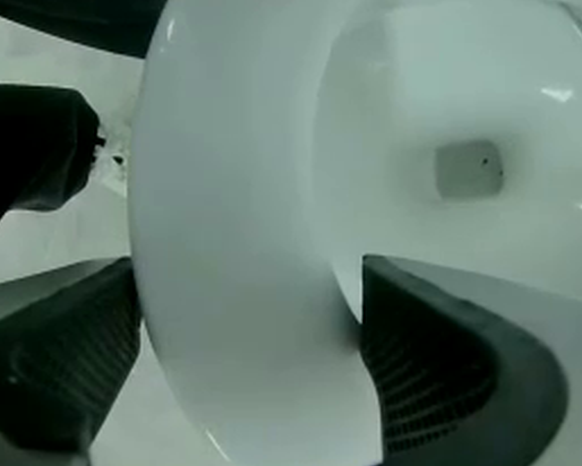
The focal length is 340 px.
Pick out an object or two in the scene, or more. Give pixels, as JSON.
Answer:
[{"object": "seat ring", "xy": [238, 200]}]

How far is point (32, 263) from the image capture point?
20.94 inches

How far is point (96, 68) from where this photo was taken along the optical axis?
53.2 cm

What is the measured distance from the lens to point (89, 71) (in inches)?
20.92

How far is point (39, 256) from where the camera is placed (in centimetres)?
53.2

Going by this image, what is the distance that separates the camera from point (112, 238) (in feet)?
1.770

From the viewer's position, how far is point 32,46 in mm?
514
